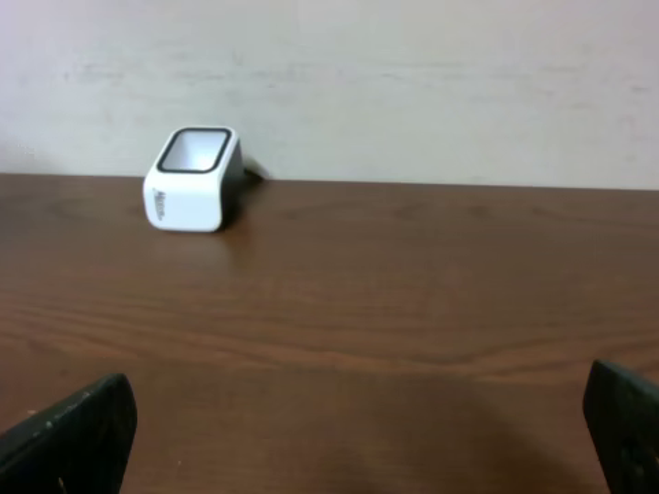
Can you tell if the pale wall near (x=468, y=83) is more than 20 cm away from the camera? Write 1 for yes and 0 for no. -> 1
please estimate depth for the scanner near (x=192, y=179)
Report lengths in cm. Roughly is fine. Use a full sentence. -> In this image, the depth of the scanner near (x=192, y=179) is roughly 48 cm.
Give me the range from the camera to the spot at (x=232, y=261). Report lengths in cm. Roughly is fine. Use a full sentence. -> The spot at (x=232, y=261) sits 46 cm from the camera.
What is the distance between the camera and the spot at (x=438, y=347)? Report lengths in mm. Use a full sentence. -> The spot at (x=438, y=347) is at a depth of 337 mm.
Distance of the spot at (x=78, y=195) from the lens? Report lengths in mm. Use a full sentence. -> From the viewpoint of this photo, the spot at (x=78, y=195) is 612 mm away.
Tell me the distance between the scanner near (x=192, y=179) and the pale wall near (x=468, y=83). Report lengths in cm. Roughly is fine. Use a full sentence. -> A straight line from the scanner near (x=192, y=179) to the pale wall near (x=468, y=83) would be 34 cm long.
